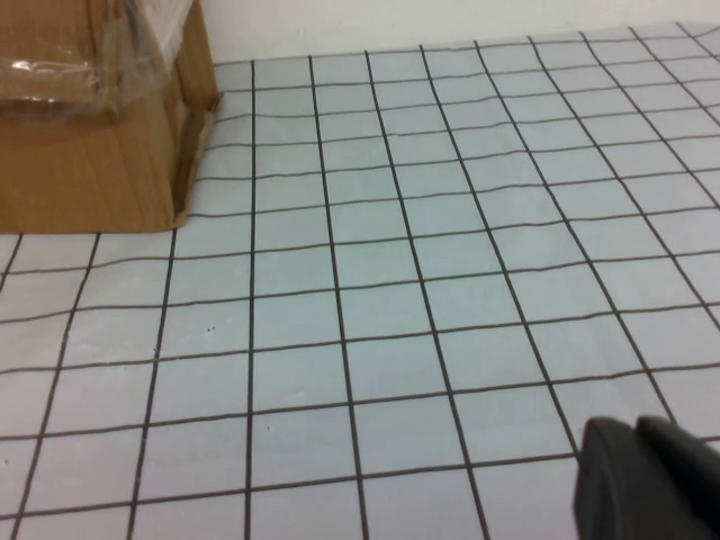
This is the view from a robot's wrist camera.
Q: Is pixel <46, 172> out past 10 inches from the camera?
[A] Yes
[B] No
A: A
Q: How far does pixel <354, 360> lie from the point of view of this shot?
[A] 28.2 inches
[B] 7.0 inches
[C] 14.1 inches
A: C
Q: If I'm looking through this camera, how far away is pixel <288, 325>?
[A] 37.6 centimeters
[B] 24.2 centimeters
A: A
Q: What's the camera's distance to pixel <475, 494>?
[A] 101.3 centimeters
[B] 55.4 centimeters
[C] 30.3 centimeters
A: C
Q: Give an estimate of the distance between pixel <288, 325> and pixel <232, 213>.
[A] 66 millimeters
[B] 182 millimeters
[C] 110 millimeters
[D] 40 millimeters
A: C
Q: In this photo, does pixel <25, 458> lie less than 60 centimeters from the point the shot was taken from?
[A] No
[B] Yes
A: B
